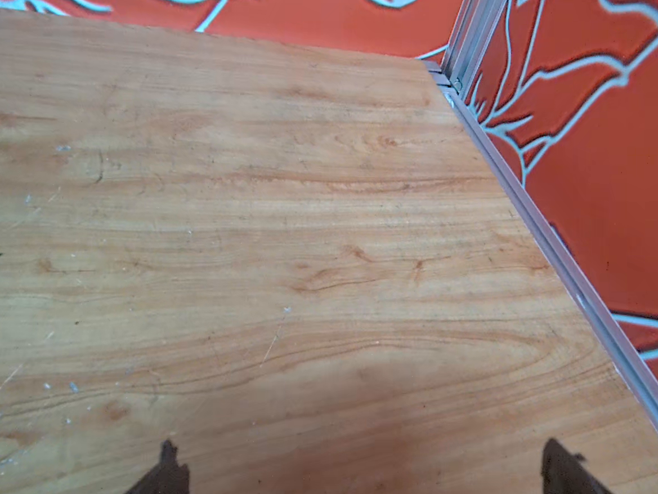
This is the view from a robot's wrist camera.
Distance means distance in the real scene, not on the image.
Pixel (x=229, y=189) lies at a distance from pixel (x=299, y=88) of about 145 millimetres.
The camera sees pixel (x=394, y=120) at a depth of 348 millimetres.
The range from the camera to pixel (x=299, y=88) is 355 millimetres.
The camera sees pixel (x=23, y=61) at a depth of 312 millimetres.
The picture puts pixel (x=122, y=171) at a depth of 253 millimetres.
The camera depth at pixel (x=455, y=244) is 256 millimetres.
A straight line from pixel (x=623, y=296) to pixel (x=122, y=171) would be 385 millimetres long.
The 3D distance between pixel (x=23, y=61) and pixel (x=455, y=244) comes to 346 millimetres.
